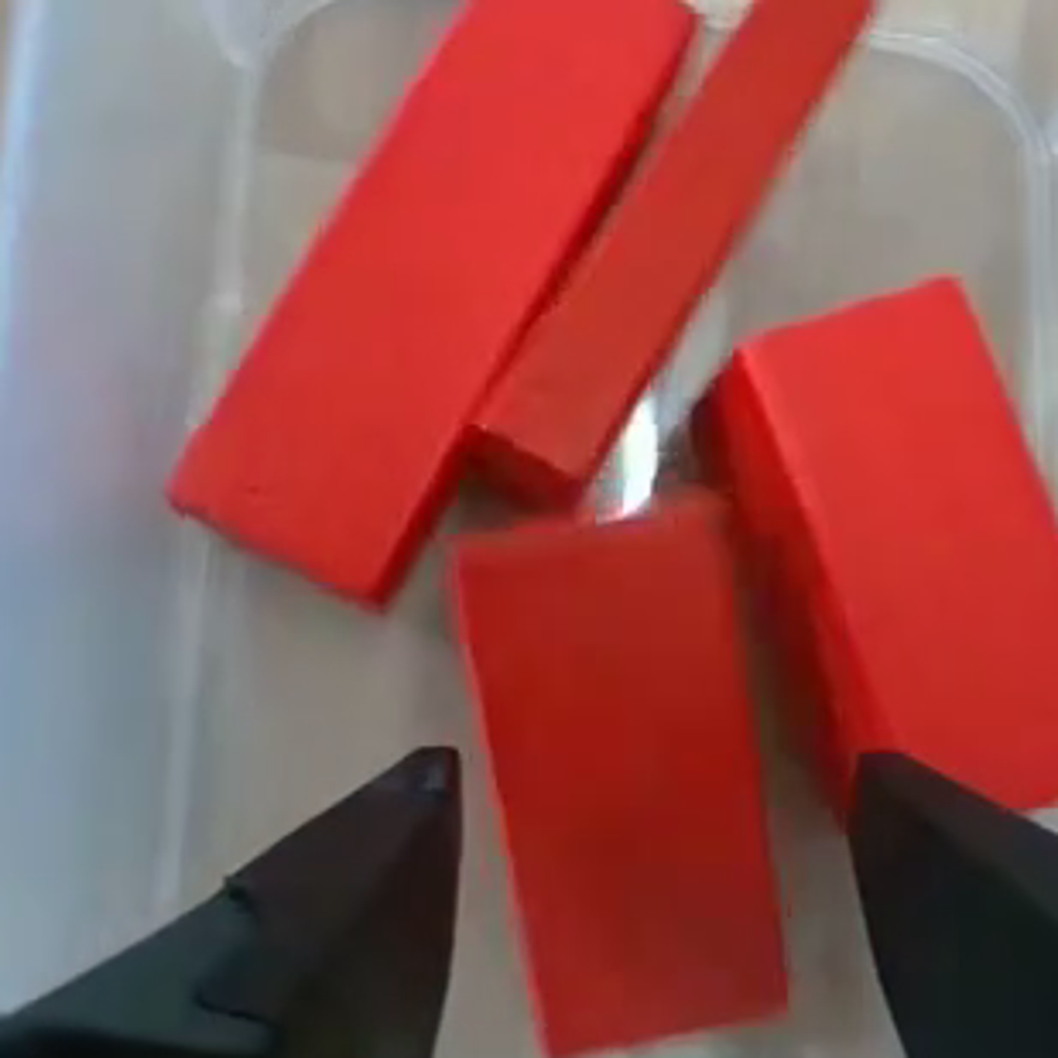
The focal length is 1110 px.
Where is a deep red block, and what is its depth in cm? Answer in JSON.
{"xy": [624, 792], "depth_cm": 11.9}
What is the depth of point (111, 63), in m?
0.16
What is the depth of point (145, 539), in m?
0.15
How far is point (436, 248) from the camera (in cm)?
13.6
